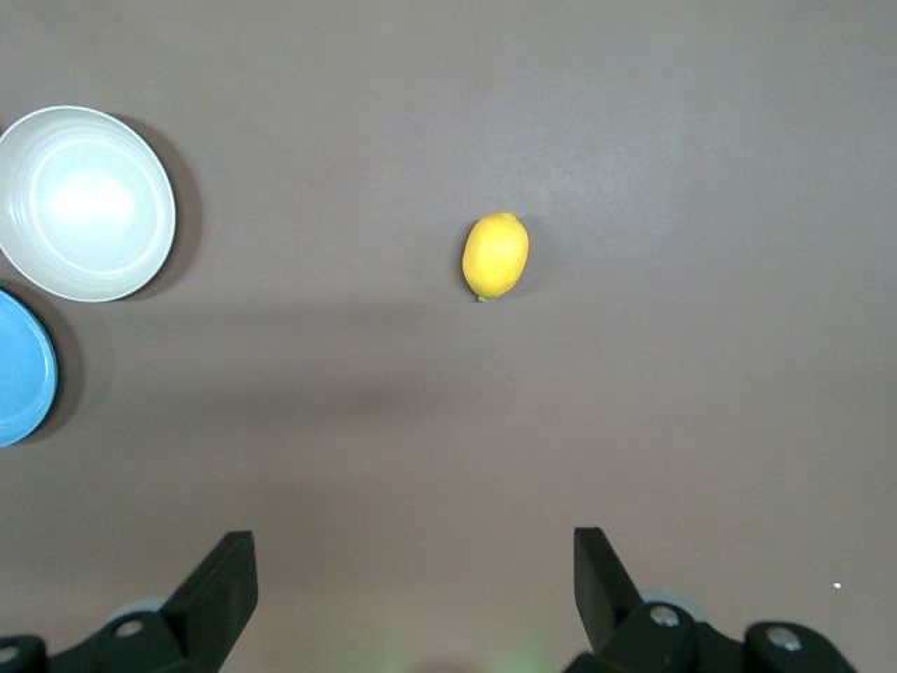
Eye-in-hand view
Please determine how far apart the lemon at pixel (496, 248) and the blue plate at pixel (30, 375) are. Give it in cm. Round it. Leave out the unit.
54
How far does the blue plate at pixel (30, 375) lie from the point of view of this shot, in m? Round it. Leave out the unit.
0.60
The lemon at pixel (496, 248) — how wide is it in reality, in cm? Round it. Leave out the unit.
6
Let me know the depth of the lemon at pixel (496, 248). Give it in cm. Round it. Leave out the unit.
53
